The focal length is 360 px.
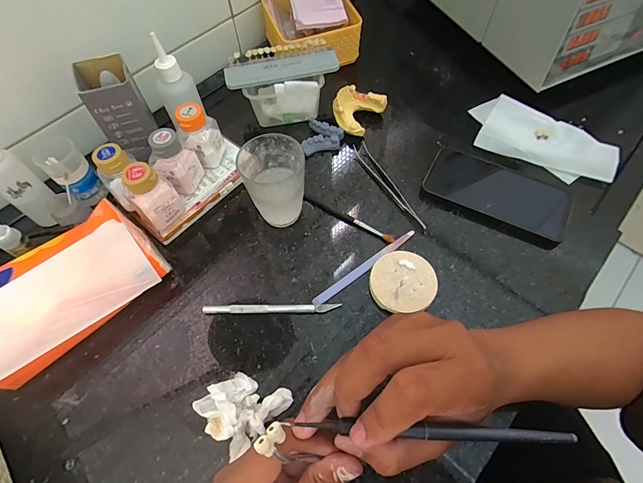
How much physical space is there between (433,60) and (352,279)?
0.43 meters

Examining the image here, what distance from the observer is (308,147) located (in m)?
0.47

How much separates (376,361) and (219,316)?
23.9 cm

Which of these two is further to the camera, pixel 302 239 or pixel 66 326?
pixel 302 239

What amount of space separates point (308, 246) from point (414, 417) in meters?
0.27

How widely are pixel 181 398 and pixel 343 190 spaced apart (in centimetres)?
28.5

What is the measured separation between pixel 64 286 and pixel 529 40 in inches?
24.95

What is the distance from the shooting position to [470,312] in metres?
0.37

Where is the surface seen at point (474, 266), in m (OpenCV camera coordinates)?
(0.166, 0.027, 0.392)

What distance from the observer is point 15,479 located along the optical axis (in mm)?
307

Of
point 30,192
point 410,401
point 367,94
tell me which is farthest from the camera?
point 367,94

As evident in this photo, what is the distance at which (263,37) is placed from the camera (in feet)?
2.02

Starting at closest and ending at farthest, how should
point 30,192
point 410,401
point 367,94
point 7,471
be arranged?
point 410,401, point 7,471, point 30,192, point 367,94

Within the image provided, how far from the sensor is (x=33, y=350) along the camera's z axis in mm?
322

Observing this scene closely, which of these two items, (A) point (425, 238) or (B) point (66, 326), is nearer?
(B) point (66, 326)

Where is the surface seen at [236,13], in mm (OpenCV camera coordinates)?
(-132, -354, 562)

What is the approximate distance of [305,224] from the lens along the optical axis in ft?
1.40

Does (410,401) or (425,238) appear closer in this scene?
(410,401)

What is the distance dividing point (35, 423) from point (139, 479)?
0.374 feet

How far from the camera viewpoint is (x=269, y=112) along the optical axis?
0.49 meters

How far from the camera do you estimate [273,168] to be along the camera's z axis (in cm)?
40.8

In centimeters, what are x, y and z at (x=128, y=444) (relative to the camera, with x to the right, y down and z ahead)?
(-17.1, 18.0, 32.1)

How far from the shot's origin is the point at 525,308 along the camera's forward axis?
14.50 inches
